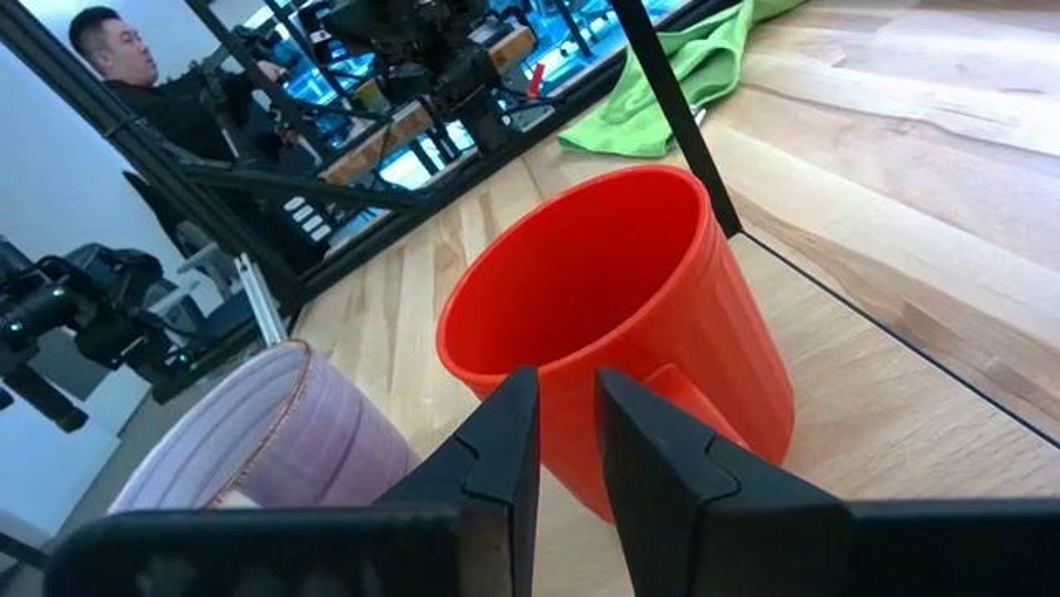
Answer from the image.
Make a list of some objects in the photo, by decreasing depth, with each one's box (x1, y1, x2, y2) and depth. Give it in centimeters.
- green cloth: [558, 0, 803, 158], 51.5 cm
- red plastic cup: [437, 166, 793, 521], 19.1 cm

